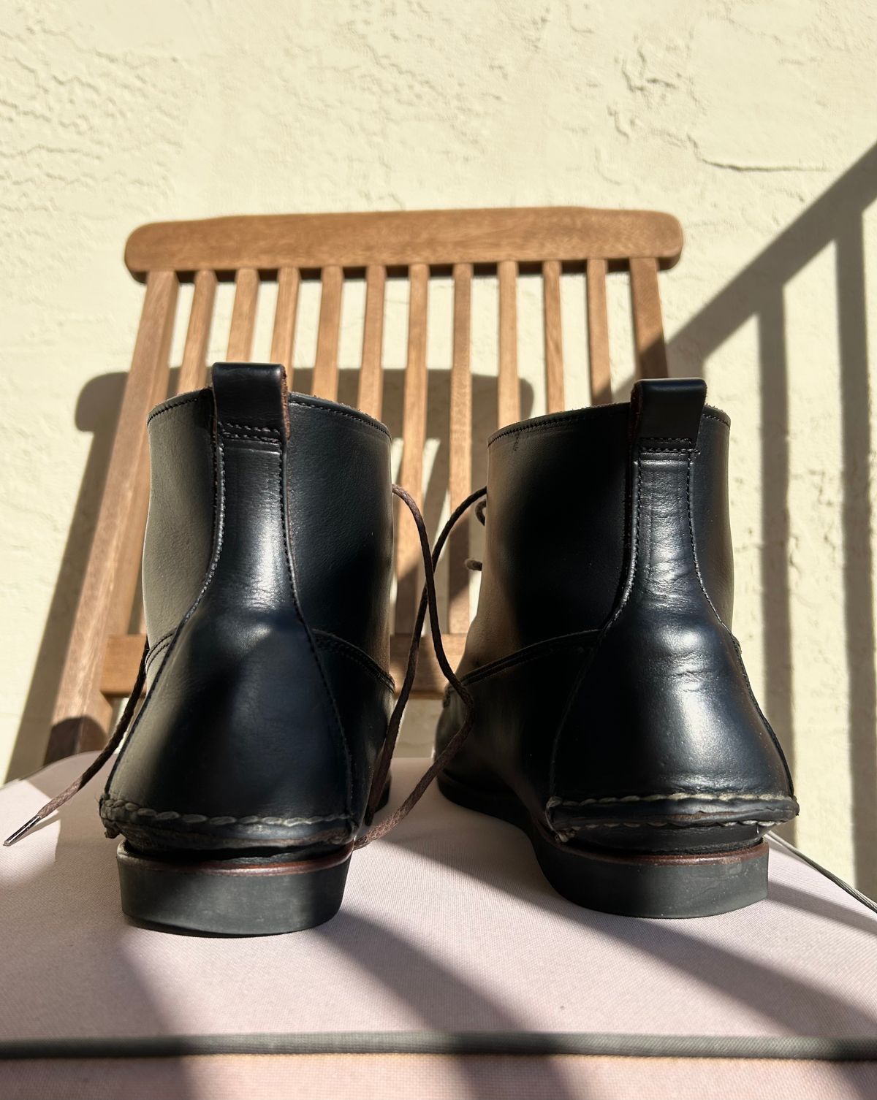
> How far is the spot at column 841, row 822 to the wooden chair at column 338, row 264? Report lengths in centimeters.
56.1
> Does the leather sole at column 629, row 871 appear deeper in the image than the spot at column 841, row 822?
no
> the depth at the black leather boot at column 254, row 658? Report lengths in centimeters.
34.0
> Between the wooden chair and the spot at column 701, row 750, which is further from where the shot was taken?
wooden chair
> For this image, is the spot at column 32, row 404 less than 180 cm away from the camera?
yes
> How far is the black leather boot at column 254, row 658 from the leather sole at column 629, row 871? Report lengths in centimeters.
15.1
